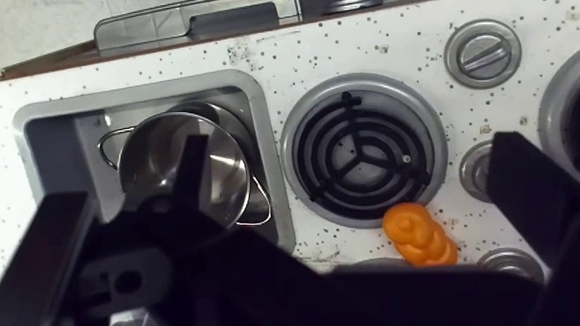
(1) Ignore everything else; how wide is the burner seen at 363,142? Answer in a sentence.
Solution: The estimated width of the burner seen at 363,142 is 134 mm.
(2) Can you see whether the burner seen at 363,142 or the grey sink basin is farther from the camera? Answer in a sentence.
Solution: Ranking the burner seen at 363,142 and the grey sink basin by depth, the farther comes out as the grey sink basin.
(3) How far off is the burner seen at 363,142 from the grey sink basin seen at 63,127? Answer in a sentence.
Solution: Taking depth into account, the grey sink basin seen at 63,127 and the burner seen at 363,142 are 317 mm apart.
